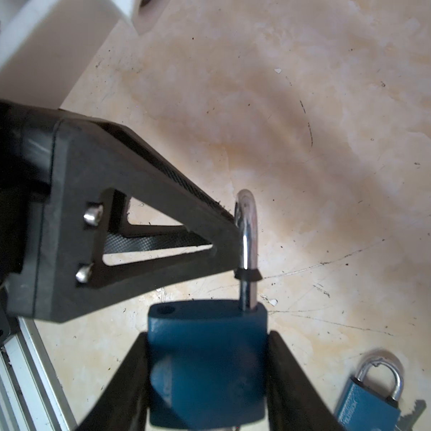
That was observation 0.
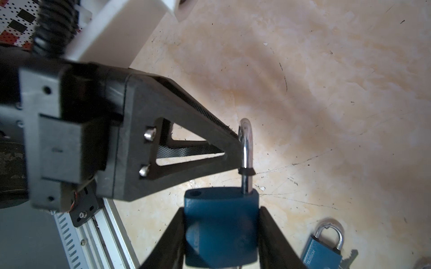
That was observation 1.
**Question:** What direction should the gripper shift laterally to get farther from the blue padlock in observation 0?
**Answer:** left

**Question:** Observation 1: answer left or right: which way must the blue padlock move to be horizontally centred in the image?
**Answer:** left

